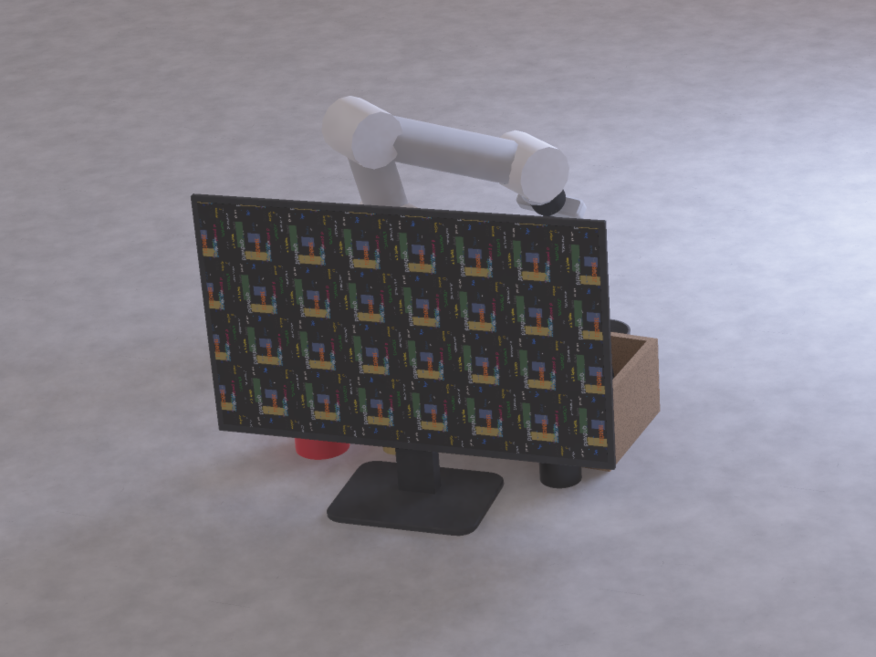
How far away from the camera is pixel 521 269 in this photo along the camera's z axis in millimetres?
3022

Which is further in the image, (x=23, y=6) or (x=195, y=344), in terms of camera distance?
(x=23, y=6)

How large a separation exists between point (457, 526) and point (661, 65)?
6.499 ft

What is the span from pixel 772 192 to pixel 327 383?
4.240 feet

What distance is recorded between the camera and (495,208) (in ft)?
13.820

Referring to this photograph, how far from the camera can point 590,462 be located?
10.213 ft

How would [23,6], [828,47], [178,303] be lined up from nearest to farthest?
[178,303]
[828,47]
[23,6]

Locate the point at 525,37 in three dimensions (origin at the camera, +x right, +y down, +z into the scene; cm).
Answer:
(19.4, -64.7, 512.1)

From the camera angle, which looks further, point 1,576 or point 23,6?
point 23,6

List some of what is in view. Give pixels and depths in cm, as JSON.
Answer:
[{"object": "monitor", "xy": [410, 343], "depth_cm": 312.6}]

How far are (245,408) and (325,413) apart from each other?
0.123 metres

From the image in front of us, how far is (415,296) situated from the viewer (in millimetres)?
3092

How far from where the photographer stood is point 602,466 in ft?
10.203

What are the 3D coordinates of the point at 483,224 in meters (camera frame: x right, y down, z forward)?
(0.059, -0.137, 3.012)

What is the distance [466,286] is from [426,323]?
86mm

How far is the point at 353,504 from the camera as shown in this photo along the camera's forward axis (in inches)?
126.74

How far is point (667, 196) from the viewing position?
13.805 feet

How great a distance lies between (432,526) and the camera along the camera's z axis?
3.146 metres
